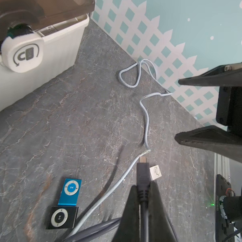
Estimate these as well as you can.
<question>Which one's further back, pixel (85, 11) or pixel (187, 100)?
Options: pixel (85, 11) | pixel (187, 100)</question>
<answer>pixel (187, 100)</answer>
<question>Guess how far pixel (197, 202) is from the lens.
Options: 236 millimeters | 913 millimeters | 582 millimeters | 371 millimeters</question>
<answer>371 millimeters</answer>
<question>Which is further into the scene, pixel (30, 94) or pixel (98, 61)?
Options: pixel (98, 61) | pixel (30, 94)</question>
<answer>pixel (98, 61)</answer>
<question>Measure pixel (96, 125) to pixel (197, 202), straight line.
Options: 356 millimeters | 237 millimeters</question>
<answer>356 millimeters</answer>
